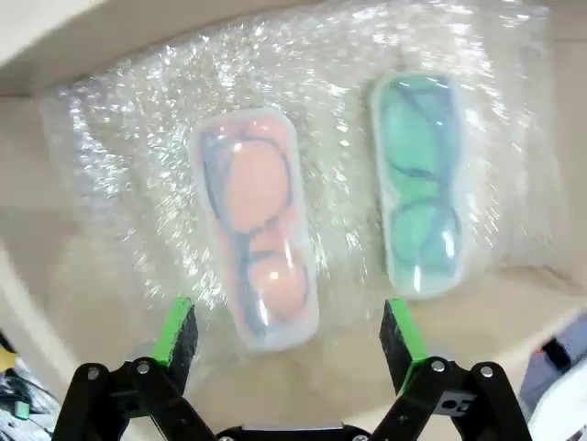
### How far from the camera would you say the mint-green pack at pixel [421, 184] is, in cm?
20.4 cm

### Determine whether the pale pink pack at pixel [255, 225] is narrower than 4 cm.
No

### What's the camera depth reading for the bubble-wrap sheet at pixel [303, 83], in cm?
19.1 cm

